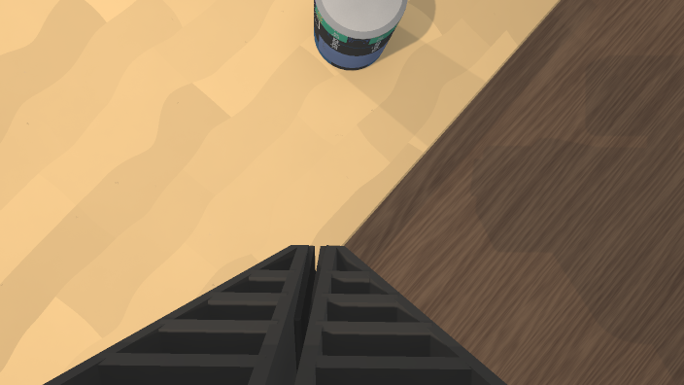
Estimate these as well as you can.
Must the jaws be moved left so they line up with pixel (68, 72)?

Yes

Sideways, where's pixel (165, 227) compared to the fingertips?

In the left-right direction, pixel (165, 227) is displaced from the claw by 17.2 cm to the left.

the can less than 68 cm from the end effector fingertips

Yes

